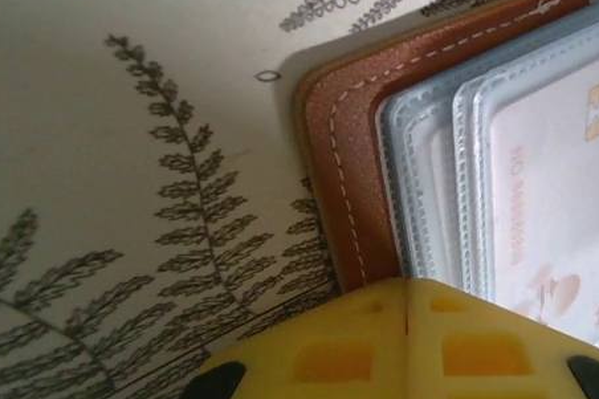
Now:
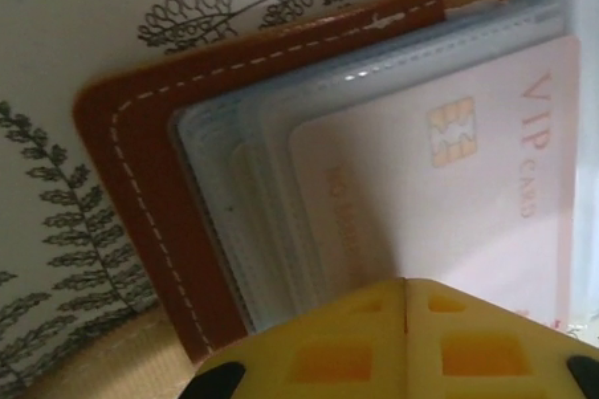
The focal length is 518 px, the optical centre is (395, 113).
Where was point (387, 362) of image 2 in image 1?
on the gripper
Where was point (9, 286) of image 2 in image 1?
[114, 268]
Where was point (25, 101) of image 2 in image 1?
[161, 46]
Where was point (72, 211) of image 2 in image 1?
[189, 179]
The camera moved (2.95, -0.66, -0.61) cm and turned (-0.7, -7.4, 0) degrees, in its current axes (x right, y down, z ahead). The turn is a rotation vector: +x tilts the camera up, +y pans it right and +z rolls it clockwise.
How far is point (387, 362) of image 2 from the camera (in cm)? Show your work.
Same point in image 1: it moves with the camera, so can't triangulate
Depth by eye ≈ 6.4 cm
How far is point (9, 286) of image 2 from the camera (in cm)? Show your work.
Same point in image 1: (114, 268)
Lens distortion: small
Corrected for the turn = (114, 268) rotated by (0.7, 7.4, 0) degrees = (196, 252)
Shift in x = 196 - 9 = 187 px
Pixels from centre = 196 - 395 = -199 px
Depth = (focal length * move right - pixels from centre * move ahead) / shift = (518 * 2.95 - (-199) * (-0.61)) / 187 = (1528.1 - 121.39) / 187 = 1406.71 / 187 = 7.5 cm
